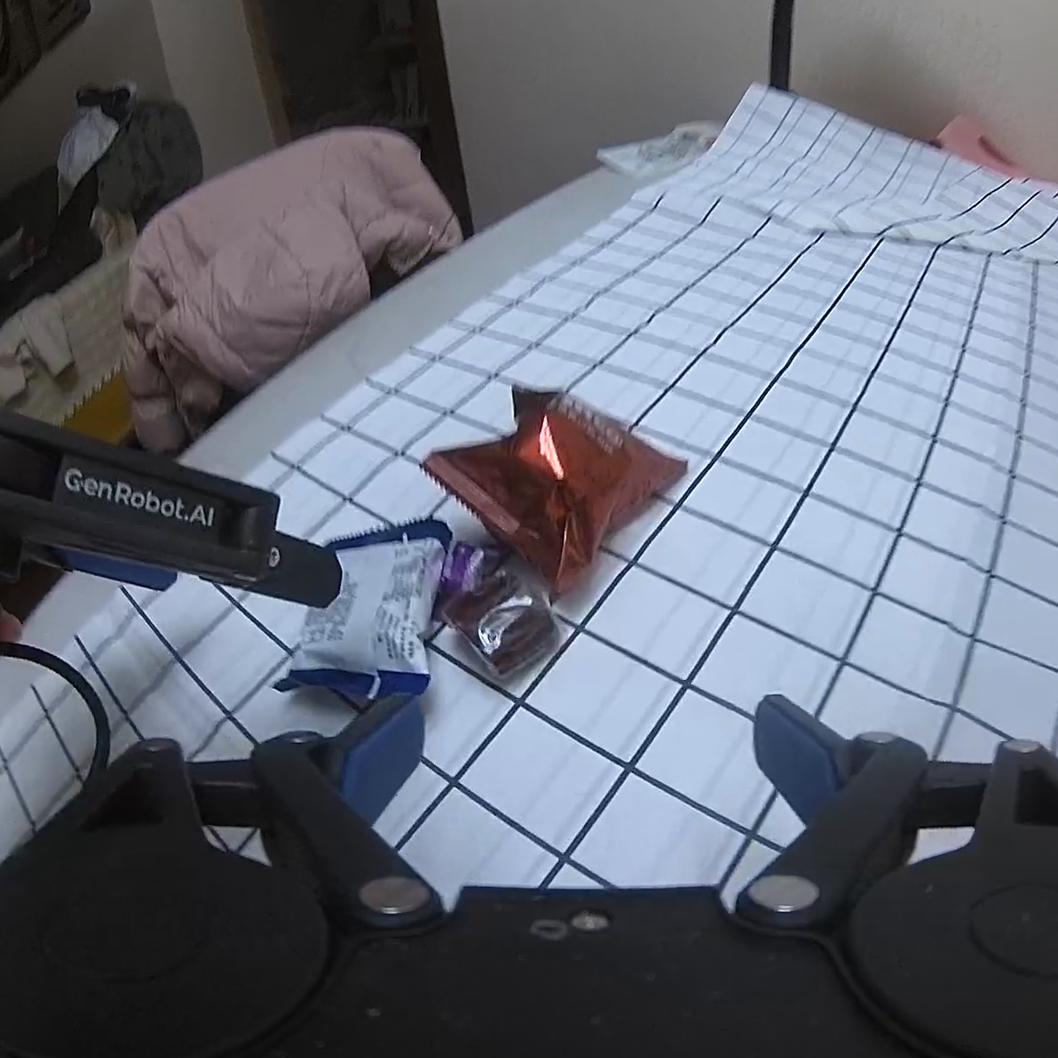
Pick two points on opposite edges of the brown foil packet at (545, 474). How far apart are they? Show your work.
True span ~ 6.9 cm
Opposite edges: (491, 531), (604, 414)
Span in the image = sqrt((604 - 491)**2 + (531 - 414)**2) = 163 px
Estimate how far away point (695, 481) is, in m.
0.309
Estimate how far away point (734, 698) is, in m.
0.234
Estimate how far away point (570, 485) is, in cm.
24.5
